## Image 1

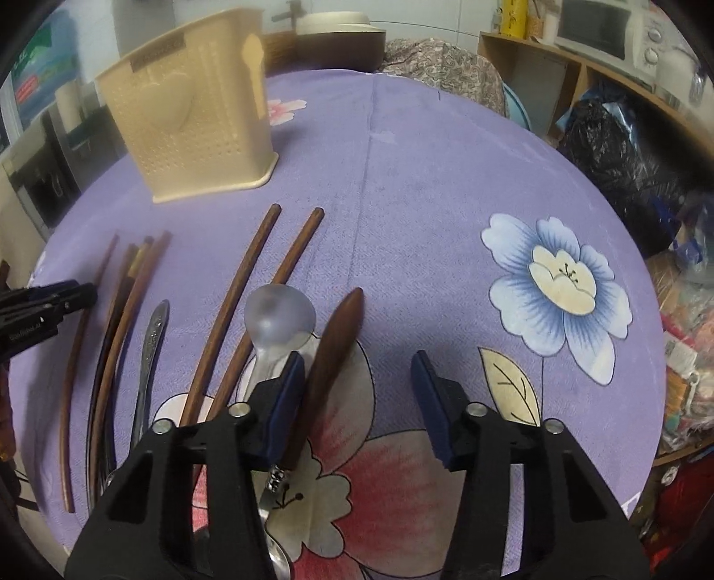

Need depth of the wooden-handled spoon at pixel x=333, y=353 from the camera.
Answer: From where the picture was taken, the wooden-handled spoon at pixel x=333, y=353 is about 12.5 cm away.
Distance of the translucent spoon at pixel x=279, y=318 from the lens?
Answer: The translucent spoon at pixel x=279, y=318 lies at roughly 13.4 cm from the camera.
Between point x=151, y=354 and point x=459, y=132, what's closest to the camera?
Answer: Between point x=459, y=132 and point x=151, y=354, the nearer to the camera turns out to be point x=151, y=354.
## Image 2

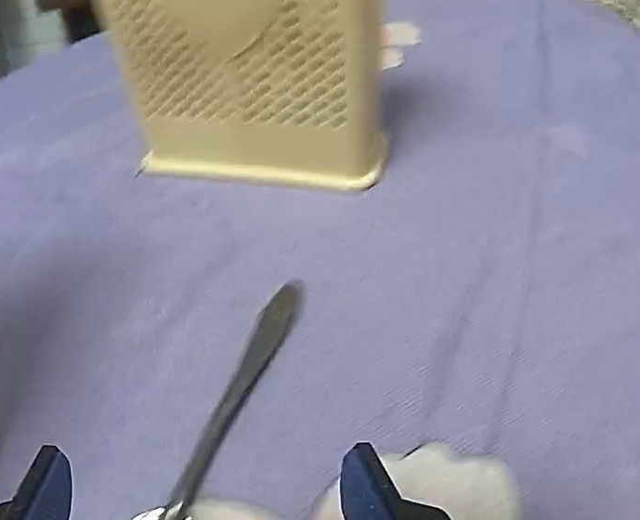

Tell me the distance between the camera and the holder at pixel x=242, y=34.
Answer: Measured from the camera, the holder at pixel x=242, y=34 is 24.4 cm away.
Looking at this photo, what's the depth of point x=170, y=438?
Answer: The distance from the camera to point x=170, y=438 comes out to 18.5 cm.
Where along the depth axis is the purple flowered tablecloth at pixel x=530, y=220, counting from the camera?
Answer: The depth at the purple flowered tablecloth at pixel x=530, y=220 is 26.8 cm.
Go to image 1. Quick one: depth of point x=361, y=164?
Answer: Point x=361, y=164 sits 22.9 cm from the camera.
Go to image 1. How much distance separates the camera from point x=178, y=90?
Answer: Measured from the camera, point x=178, y=90 is 12.7 cm away.
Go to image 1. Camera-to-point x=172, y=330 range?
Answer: The distance between the lens and point x=172, y=330 is 13.5 cm.
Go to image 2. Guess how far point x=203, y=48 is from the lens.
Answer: From the look of it, point x=203, y=48 is 25.5 cm from the camera.
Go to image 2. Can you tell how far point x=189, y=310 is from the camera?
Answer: In camera coordinates, point x=189, y=310 has a depth of 23.1 cm.
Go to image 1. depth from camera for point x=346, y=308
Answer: Measured from the camera, point x=346, y=308 is 13.8 cm away.
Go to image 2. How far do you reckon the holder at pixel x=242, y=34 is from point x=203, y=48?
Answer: A string stretched from the holder at pixel x=242, y=34 to point x=203, y=48 would measure 2.3 cm.
